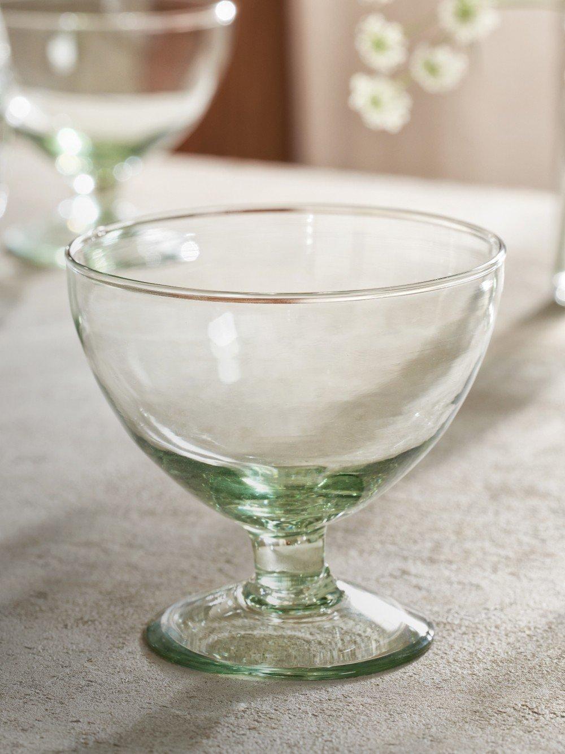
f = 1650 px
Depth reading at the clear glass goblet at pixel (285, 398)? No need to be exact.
38 centimetres
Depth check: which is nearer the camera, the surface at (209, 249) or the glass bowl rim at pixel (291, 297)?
The glass bowl rim at pixel (291, 297)
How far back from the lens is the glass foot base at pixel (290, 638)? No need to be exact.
41 centimetres
